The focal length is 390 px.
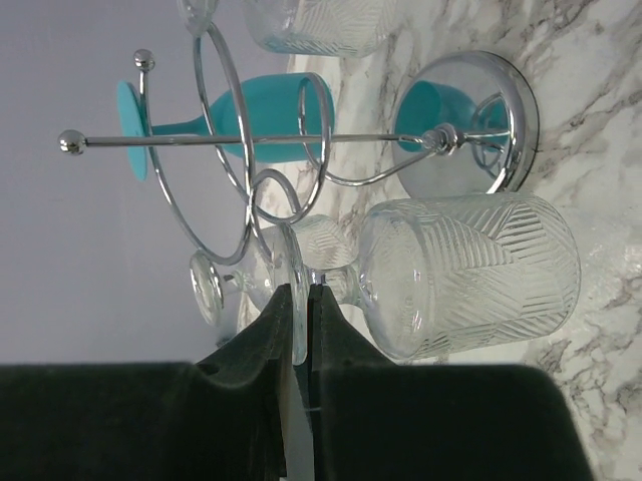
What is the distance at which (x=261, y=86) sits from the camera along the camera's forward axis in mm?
331

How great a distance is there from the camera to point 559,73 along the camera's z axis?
11.12 inches

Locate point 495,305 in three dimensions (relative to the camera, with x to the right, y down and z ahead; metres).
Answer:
(0.067, 0.024, 0.153)

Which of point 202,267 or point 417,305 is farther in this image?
point 202,267

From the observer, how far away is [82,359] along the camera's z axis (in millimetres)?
814

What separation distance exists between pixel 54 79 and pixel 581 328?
1.958ft

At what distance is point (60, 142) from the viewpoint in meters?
0.20

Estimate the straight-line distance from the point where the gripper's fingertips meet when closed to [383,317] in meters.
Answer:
0.03

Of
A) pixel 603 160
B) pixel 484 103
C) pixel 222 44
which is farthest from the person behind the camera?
pixel 484 103

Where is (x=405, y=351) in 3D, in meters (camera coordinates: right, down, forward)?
(0.032, 0.042, 0.154)

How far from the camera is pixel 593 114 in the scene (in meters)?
0.27

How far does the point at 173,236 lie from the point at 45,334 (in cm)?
29.7

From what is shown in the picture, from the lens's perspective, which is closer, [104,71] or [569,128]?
[569,128]

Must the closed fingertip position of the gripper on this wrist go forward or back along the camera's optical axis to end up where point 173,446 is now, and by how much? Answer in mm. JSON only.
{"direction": "back", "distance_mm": 112}

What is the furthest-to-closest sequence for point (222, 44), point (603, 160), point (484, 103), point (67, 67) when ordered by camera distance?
point (67, 67) → point (484, 103) → point (603, 160) → point (222, 44)

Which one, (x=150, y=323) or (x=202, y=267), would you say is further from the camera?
(x=150, y=323)

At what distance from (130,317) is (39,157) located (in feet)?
1.31

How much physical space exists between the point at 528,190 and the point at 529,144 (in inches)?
1.49

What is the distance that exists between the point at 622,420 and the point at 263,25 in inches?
14.55

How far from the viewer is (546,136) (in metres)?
0.30

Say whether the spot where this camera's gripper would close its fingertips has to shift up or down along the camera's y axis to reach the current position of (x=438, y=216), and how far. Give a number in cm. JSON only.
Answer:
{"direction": "up", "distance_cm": 3.0}

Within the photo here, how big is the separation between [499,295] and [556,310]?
26 mm

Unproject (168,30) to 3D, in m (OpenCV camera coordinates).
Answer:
(-0.193, -0.263, 0.481)

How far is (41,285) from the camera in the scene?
63.8 cm

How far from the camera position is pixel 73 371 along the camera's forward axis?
1.29 inches

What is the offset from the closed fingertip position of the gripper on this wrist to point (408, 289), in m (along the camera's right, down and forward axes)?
(0.038, -0.002, 0.002)

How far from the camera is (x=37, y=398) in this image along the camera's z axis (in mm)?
31
